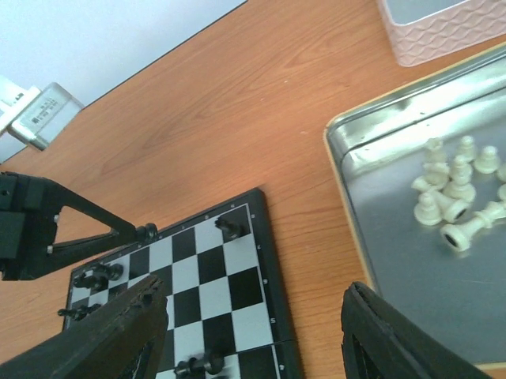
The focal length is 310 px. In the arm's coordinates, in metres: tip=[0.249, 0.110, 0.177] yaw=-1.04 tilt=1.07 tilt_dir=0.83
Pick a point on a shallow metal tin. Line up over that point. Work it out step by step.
Shallow metal tin: pixel (452, 295)
Spot straight below the gripper: (369, 330)
Error right in the picture ≈ 0.058 m
Error up in the picture ≈ 0.019 m
Picture right, in the arm's axes = (cos(yaw), sin(yaw)) = (cos(-1.04), sin(-1.04)) = (0.506, -0.862)
Picture up, in the arm's axes = (-sin(yaw), cos(yaw)) = (0.862, 0.506)
Move = error right · picture right + error up · picture up = 0.058 · (0.506, -0.862) + 0.019 · (0.862, 0.506) = (0.046, -0.040) m
Goal = tip + move = (0.249, 0.110) + (0.046, -0.040) = (0.295, 0.070) m
Length of the move = √(0.046² + (-0.040)²) = 0.061 m
Lined up to begin with (within 0.02 m)? 0.061 ≥ 0.02, so no
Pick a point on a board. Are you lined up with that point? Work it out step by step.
Board: pixel (227, 304)
Spot straight below the gripper: (369, 330)
Error right in the picture ≈ -0.113 m
Error up in the picture ≈ 0.025 m
Picture right, in the arm's axes = (cos(yaw), sin(yaw)) = (cos(-1.04), sin(-1.04)) = (0.506, -0.862)
Picture up, in the arm's axes = (-sin(yaw), cos(yaw)) = (0.862, 0.506)
Move = error right · picture right + error up · picture up = -0.113 · (0.506, -0.862) + 0.025 · (0.862, 0.506) = (-0.036, 0.110) m
Goal = tip + move = (0.249, 0.110) + (-0.036, 0.110) = (0.213, 0.220) m
Length of the move = √((-0.036)² + 0.110²) = 0.116 m
Lined up (within 0.02 m)? 0.116 ≥ 0.02, so no
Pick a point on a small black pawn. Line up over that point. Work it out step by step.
Small black pawn: pixel (231, 229)
Spot straight below the gripper: (369, 330)
Error right in the picture ≈ -0.102 m
Error up in the picture ≈ 0.088 m
Picture right, in the arm's axes = (cos(yaw), sin(yaw)) = (cos(-1.04), sin(-1.04)) = (0.506, -0.862)
Picture up, in the arm's axes = (-sin(yaw), cos(yaw)) = (0.862, 0.506)
Move = error right · picture right + error up · picture up = -0.102 · (0.506, -0.862) + 0.088 · (0.862, 0.506) = (0.024, 0.132) m
Goal = tip + move = (0.249, 0.110) + (0.024, 0.132) = (0.273, 0.242) m
Length of the move = √(0.024² + 0.132²) = 0.134 m
Lined up to begin with (within 0.02 m)? 0.134 ≥ 0.02, so no
